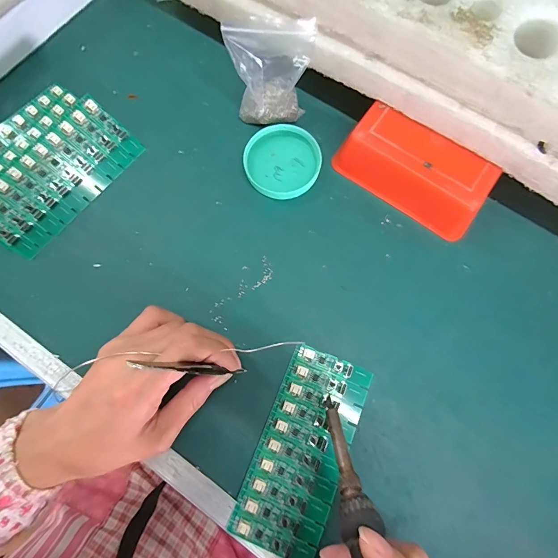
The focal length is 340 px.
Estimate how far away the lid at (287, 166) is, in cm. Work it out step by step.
Endpoints: (242, 162), (322, 162)
Real size ≈ 7.1 cm
Size in the image = 322 - 242 = 80 px
Depth = focal length · real size / size in the image = 340 · 7.1 / 80 = 30.2 cm
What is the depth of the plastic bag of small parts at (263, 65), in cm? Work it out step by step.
Endpoints: (269, 18), (269, 124)
Real size ≈ 8.7 cm
Size in the image = 124 - 18 = 106 px
Depth = focal length · real size / size in the image = 340 · 8.7 / 106 = 27.9 cm
